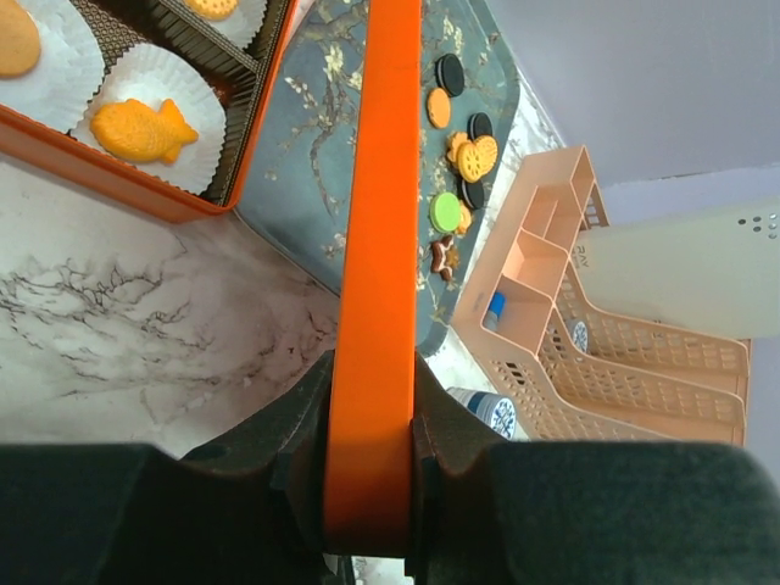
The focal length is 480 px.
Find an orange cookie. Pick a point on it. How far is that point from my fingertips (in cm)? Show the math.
Where the fingertips would meet: pixel (372, 359), depth ≈ 14.9 cm
Orange cookie: pixel (440, 110), depth ≈ 52.8 cm
Forward = object depth - fingertip depth = 52.8 - 14.9 = 37.9 cm
Right of the fingertips ≈ 5.8 cm
Down from the fingertips ≈ -22.7 cm
Straight-line distance = sqrt(forward^2 + right^2 + down^2) = sqrt(37.9^2 + 5.8^2 + (-22.7)^2) = 44.6 cm
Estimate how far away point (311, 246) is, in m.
0.403
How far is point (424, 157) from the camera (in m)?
0.520
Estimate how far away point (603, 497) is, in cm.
3.2
